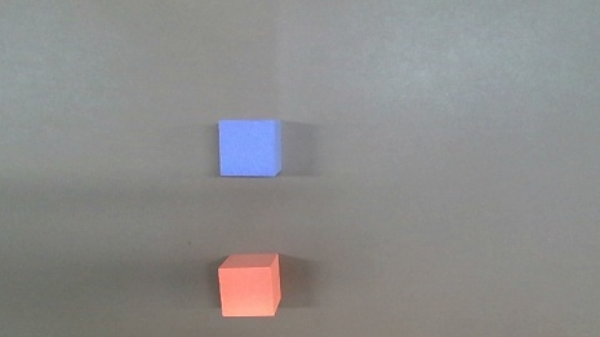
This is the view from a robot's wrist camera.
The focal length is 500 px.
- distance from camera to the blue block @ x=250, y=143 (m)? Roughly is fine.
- about 0.54 meters
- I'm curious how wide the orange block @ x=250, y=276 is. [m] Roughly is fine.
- about 0.07 meters
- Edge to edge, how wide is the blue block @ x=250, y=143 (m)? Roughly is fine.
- about 0.07 meters
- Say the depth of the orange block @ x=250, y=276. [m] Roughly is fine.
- about 0.58 meters
